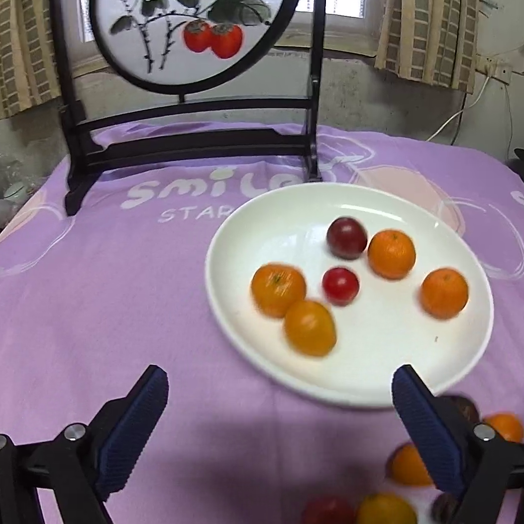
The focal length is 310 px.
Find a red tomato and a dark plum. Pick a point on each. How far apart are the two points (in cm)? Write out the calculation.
Red tomato: at (340, 286), depth ≈ 23.5 cm
Dark plum: at (347, 237), depth ≈ 26.7 cm
Gap in the image plane ≈ 4.6 cm
Depth gap = 26.7 - 23.5 = 3.2 cm
Straight-line distance = sqrt(gap in the image plane^2 + depth gap^2) = sqrt(4.6^2 + 3.2^2) = 5.6 cm
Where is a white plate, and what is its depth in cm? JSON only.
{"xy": [458, 353], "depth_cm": 20.5}
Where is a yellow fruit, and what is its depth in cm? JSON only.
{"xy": [385, 520], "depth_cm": 12.2}
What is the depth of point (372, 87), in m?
0.825
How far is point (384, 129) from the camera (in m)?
0.941
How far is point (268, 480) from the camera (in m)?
0.164
